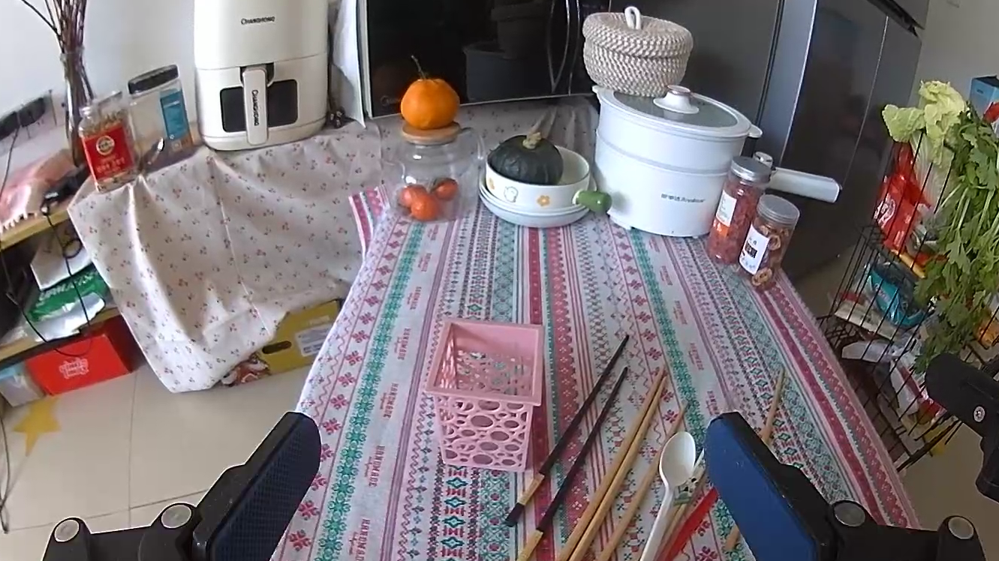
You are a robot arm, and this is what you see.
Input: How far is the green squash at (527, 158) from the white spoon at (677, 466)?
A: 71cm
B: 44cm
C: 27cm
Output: B
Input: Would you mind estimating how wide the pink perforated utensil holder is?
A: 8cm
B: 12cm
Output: A
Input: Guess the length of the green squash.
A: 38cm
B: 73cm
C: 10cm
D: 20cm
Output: C
